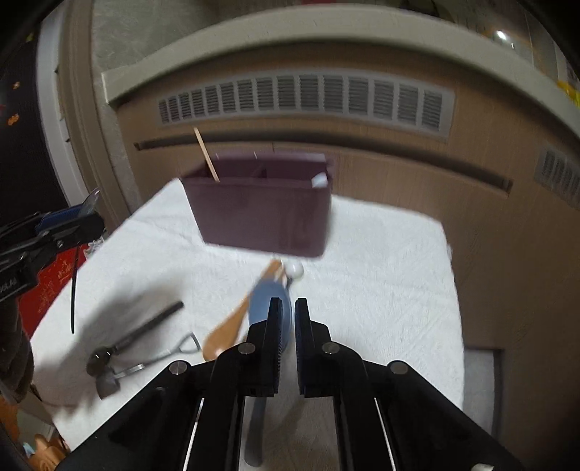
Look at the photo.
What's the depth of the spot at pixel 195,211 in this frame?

approx. 27.5 centimeters

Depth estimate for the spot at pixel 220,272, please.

approx. 26.9 centimeters

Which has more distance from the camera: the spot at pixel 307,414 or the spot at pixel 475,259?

the spot at pixel 475,259

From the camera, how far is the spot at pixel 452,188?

approx. 28.8 centimeters

